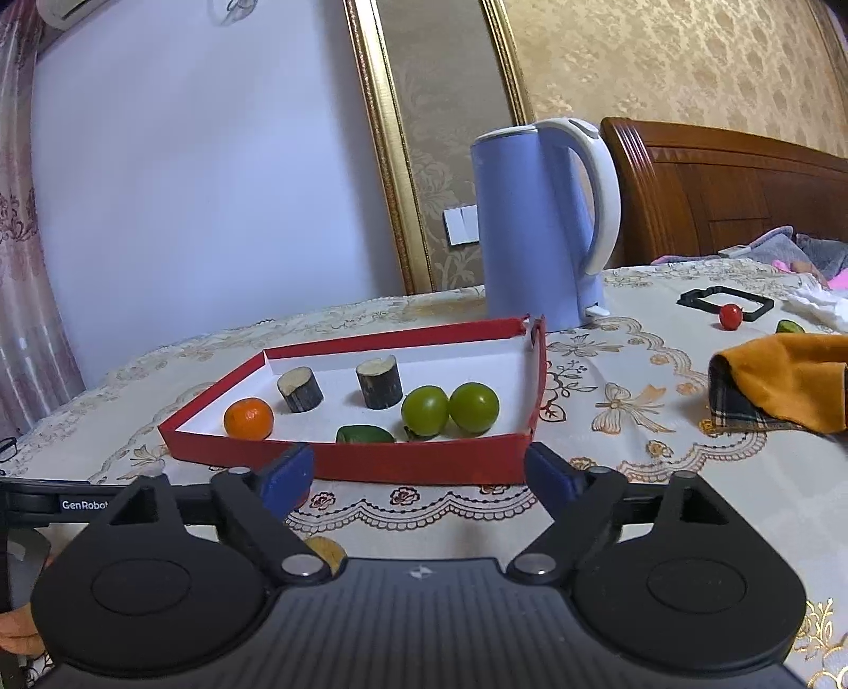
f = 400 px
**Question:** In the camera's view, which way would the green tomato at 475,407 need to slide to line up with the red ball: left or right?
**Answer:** right

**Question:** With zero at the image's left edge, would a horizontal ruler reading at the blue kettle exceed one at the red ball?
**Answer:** no

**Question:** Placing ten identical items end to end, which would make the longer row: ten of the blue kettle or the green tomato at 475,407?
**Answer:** the blue kettle

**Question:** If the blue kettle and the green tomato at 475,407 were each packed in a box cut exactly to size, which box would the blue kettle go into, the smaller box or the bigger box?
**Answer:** the bigger box

